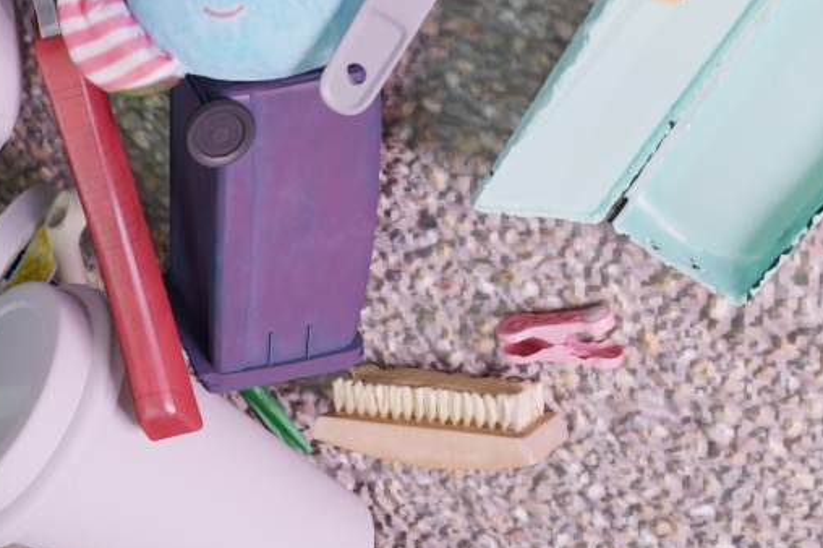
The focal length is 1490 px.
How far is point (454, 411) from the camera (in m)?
0.70
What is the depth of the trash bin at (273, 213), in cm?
66.0
